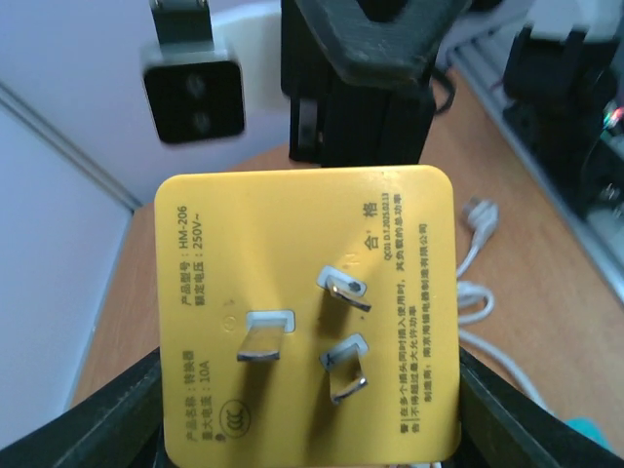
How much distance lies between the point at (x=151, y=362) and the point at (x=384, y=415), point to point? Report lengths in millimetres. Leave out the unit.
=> 51
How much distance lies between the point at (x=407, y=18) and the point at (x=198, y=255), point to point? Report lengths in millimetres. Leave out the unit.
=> 81
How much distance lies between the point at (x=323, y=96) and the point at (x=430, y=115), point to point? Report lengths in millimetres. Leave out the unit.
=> 48
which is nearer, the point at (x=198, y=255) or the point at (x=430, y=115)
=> point at (x=198, y=255)
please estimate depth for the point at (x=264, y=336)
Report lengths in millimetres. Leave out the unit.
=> 73
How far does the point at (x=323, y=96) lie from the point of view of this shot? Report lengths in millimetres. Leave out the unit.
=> 170
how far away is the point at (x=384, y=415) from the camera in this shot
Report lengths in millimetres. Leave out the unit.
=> 77
